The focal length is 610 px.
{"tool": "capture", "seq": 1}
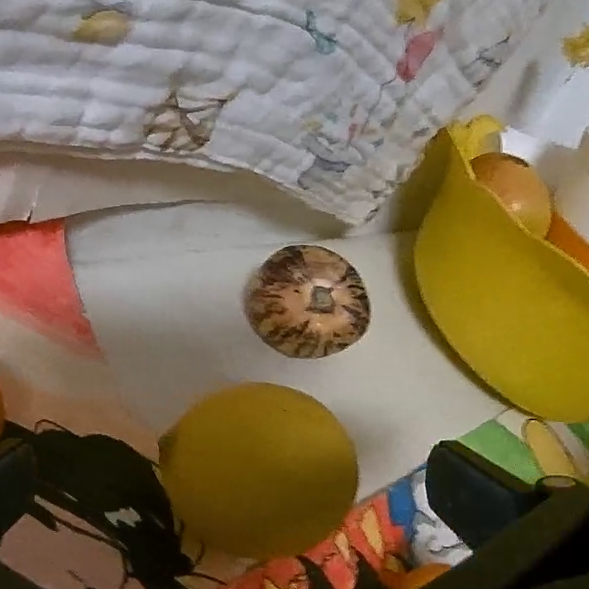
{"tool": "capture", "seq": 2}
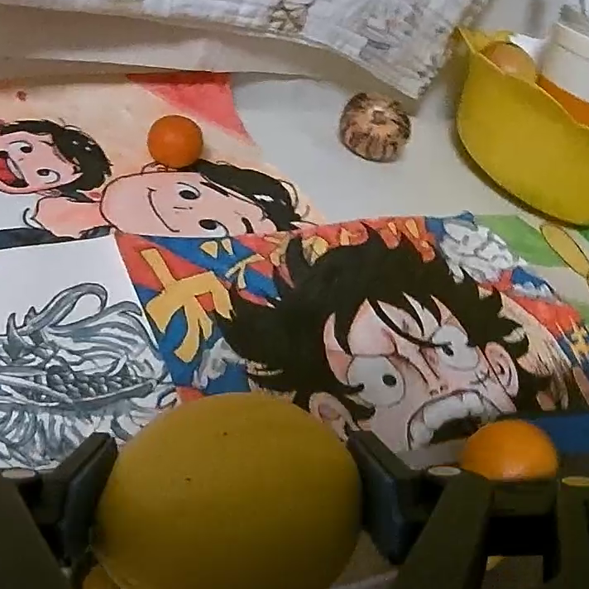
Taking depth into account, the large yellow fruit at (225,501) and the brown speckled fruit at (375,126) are 36.1cm apart.
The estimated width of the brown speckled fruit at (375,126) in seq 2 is 5.2cm.
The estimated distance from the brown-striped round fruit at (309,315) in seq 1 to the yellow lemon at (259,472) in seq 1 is 10.0cm.
